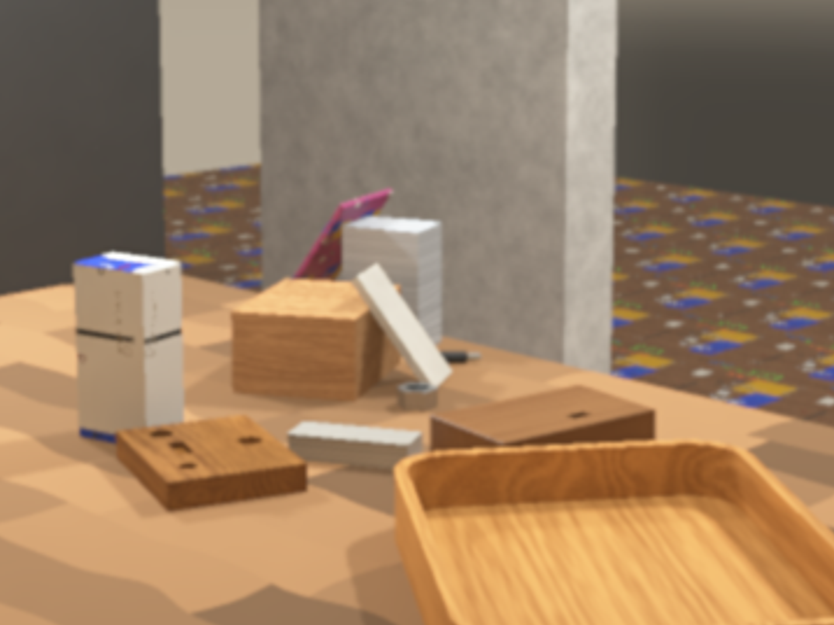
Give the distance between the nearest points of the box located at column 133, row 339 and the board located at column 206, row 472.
6 millimeters
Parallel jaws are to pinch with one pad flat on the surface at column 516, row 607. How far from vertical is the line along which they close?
0°
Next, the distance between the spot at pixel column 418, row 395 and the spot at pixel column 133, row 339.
211 millimeters
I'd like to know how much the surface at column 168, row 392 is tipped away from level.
90°
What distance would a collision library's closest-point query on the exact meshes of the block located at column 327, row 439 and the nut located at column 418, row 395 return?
99 millimeters
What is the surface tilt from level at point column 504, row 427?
0°
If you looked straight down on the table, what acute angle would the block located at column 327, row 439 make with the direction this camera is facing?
71°
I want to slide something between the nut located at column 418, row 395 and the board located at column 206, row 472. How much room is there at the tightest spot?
125 millimeters
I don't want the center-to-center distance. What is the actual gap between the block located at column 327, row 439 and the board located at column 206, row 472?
11 millimeters
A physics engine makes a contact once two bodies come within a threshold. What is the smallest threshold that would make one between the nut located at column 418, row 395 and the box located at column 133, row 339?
157 millimeters
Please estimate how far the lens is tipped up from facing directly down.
77°
